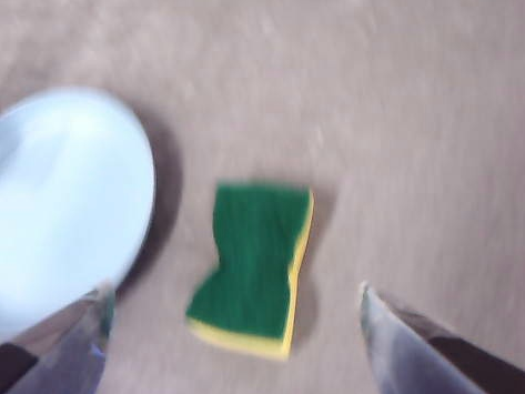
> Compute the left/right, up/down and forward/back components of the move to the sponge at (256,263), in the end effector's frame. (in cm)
1.2 cm right, then 7.7 cm down, then 16.0 cm forward
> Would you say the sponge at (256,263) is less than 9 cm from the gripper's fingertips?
no
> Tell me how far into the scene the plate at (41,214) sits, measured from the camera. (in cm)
42.3 cm
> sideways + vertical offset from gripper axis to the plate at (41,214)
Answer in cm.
16.5 cm left, then 9.2 cm down
